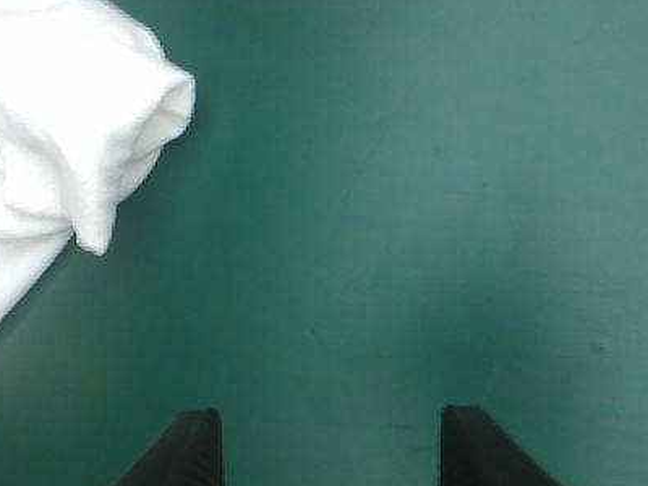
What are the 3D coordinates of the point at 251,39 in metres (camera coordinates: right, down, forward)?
(-0.028, -0.078, 0.308)

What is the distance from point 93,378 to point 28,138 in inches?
3.70

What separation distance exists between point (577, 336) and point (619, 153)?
65 mm

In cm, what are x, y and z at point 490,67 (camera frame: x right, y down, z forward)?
(6.0, -6.3, 29.0)

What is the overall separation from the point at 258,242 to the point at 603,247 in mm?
123

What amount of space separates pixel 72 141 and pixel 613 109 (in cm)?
18.7

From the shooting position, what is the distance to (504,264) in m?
0.28

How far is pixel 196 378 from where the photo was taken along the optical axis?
301 mm

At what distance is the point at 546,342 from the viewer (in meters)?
0.28

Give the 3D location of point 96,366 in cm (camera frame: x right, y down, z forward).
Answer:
(-8.8, 4.8, 30.9)

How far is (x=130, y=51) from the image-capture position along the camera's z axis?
28.8cm

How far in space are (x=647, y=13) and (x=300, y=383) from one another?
0.18m

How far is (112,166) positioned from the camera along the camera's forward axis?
10.93 inches

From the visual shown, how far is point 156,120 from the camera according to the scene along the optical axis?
0.28 metres

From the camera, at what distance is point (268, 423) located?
0.967 feet

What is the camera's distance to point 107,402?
30.7 centimetres

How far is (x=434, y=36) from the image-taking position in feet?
0.97

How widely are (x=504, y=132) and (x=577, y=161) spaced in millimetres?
27
